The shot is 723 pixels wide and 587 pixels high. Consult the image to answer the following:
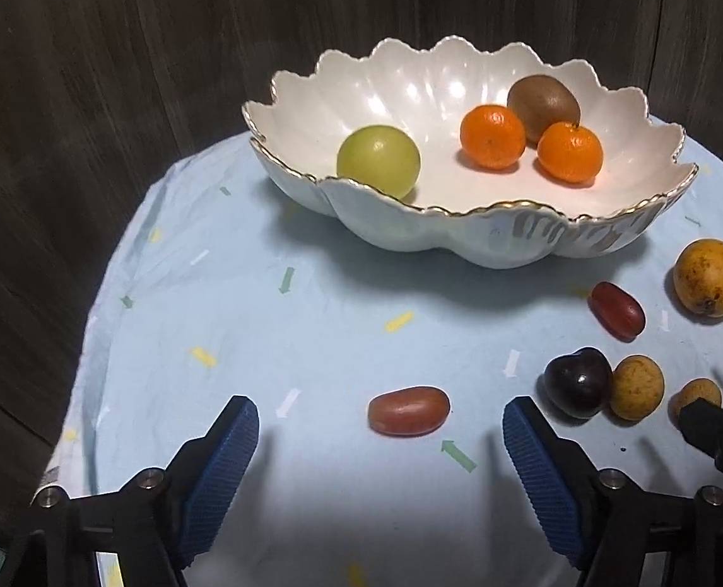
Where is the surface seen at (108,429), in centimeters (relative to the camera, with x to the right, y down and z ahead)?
(-11.8, 6.2, 14.4)

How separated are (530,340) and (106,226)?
43.5 centimetres

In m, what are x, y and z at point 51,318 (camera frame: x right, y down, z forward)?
(-0.375, 0.028, 0.355)

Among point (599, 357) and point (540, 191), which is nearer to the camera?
point (599, 357)

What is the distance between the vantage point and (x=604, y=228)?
132mm

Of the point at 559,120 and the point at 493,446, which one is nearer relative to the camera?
the point at 493,446

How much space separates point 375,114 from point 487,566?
314 millimetres

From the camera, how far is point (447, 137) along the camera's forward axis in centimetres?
28.9

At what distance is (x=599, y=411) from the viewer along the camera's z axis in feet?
0.418

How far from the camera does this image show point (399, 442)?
138 millimetres

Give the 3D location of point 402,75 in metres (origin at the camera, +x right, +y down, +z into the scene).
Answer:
(0.035, -0.195, 0.305)

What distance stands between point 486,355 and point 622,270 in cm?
10.5

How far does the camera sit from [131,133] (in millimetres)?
342

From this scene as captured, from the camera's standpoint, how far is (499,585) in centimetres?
9.6

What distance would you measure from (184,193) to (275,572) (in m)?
0.263

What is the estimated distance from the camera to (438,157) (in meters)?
0.266

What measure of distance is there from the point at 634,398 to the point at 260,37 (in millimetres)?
498

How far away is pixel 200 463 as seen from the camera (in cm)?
7.8

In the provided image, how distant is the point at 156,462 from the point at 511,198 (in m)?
0.241

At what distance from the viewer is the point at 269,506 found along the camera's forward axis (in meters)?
0.123

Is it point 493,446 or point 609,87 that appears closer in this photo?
point 493,446

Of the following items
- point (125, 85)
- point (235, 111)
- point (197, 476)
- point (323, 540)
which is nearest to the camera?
point (197, 476)

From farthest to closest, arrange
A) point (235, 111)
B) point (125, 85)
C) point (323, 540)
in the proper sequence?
1. point (235, 111)
2. point (125, 85)
3. point (323, 540)
